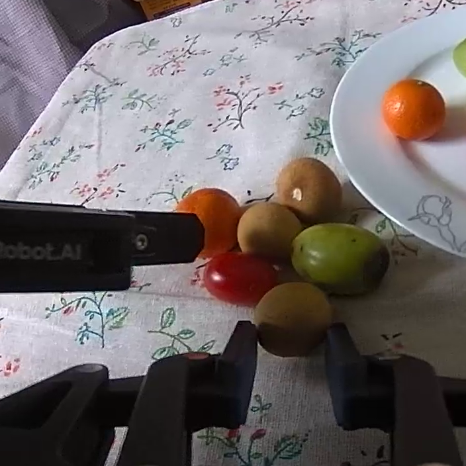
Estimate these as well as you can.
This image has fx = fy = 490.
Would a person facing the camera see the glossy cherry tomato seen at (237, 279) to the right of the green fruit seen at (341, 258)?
yes
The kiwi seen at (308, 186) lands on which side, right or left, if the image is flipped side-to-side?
left
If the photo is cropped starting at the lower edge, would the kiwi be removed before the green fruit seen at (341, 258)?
no
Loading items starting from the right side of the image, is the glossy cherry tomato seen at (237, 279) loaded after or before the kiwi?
after
